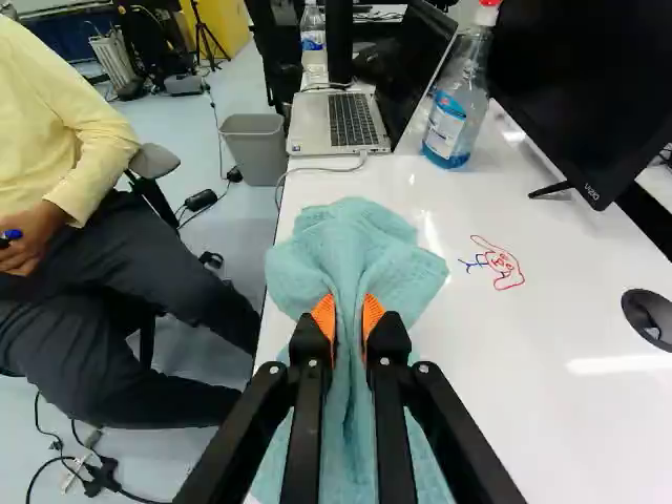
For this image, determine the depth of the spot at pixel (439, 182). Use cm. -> ~47.4 centimeters
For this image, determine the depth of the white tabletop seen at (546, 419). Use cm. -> ~24.1 centimeters
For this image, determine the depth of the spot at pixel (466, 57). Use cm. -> ~39.0 centimeters
